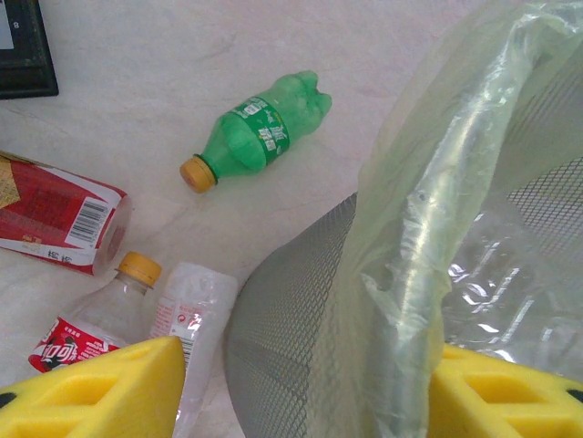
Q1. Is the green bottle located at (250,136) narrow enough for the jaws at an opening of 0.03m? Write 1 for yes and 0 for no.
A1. 0

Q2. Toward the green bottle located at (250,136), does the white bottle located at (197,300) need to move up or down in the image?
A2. up

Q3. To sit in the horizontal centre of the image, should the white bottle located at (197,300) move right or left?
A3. right

